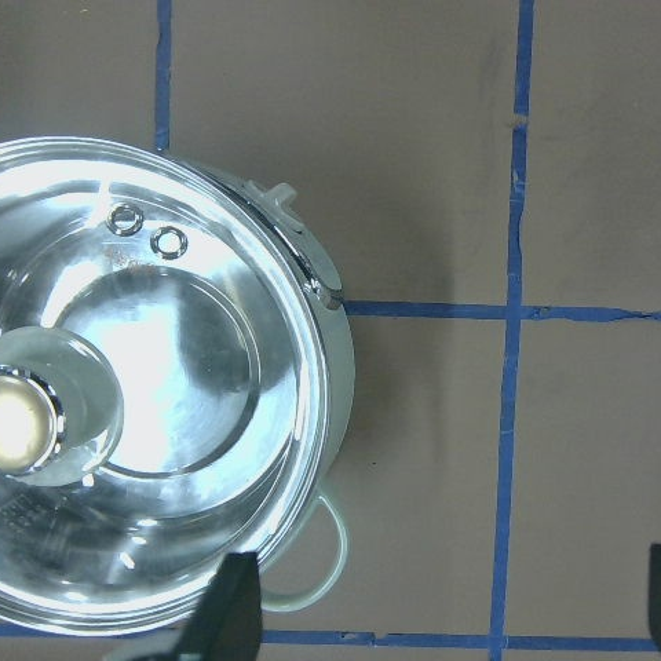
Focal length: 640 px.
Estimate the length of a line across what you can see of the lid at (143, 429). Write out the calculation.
Physical size ≈ 23.2 cm
Endpoints: (143, 152), (143, 628)
Apparent size = 628 − 152 = 476 px
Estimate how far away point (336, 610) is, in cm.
45.3
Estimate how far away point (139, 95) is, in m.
0.426
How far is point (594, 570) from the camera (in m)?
0.454
